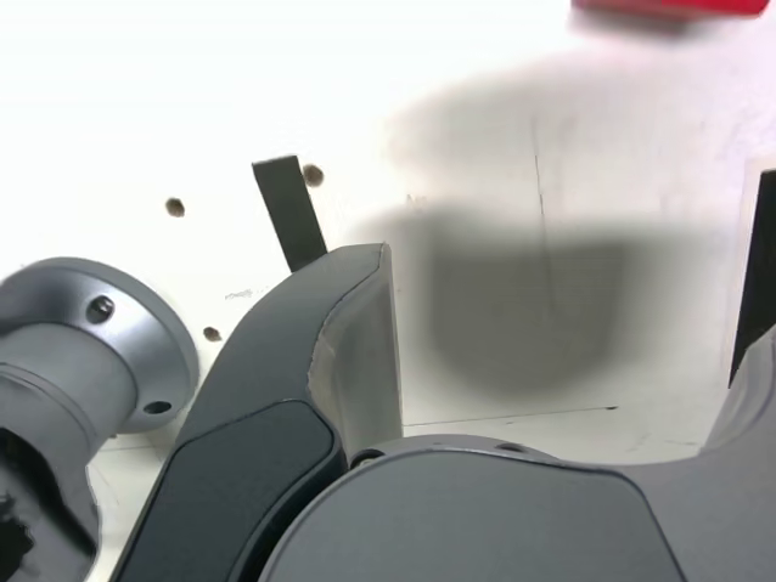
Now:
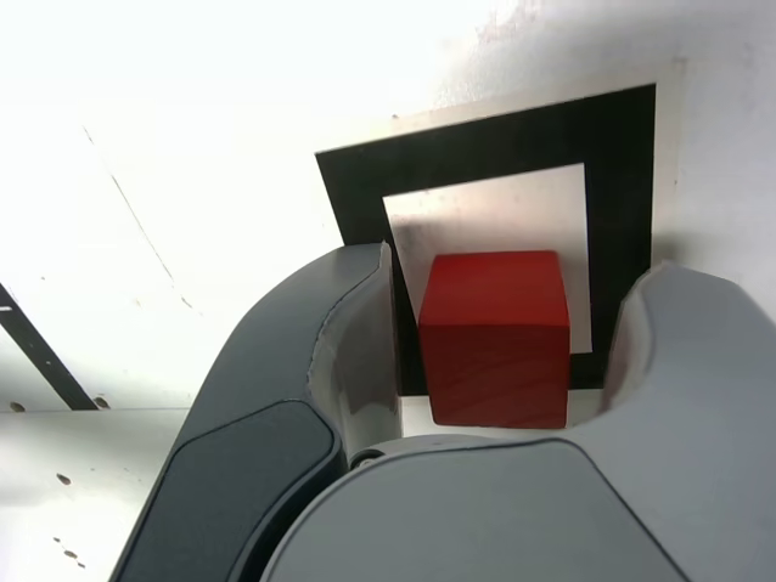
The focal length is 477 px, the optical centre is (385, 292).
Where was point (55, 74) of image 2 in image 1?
[531, 99]
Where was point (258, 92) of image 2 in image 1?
[733, 120]
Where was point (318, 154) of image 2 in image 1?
[764, 173]
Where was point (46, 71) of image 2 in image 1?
[524, 96]
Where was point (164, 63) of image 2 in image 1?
[653, 93]
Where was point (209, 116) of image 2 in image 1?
[674, 139]
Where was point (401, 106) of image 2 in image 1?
out of view
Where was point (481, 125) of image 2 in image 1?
out of view
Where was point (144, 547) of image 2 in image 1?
on the gripper
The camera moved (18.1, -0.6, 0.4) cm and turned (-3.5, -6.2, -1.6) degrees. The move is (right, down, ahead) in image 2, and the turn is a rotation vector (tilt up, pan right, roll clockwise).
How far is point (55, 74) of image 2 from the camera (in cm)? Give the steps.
Match in image 1: (531, 99)
Lens distortion: small
With the camera's turn undone = (531, 99) rotated by (3.5, 6.2, 1.6) degrees = (601, 60)
Disparity in x = 601 - 55 = 546 px
Pixels from centre = 601 - 385 = 216 px
Depth = (focal length * move right - pixels from centre * move ahead) / disparity = (477 * 18.1 - 216 * 0.4) / 546 = (8633.7 - 86.4) / 546 = 8547.3 / 546 = 15.7 cm
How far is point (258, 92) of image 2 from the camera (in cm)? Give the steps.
Match in image 1: (733, 120)
Lens distortion: small
With the camera's turn undone = (733, 120) rotated by (3.5, 6.2, 1.6) degrees = (836, 80)
Disparity in x = 836 - 258 = 578 px
Pixels from centre = 836 - 385 = 451 px
Depth = (focal length * move right - pixels from centre * move ahead) / disparity = (477 * 18.1 - 451 * 0.4) / 578 = (8633.7 - 180.4) / 578 = 8453.3 / 578 = 14.6 cm
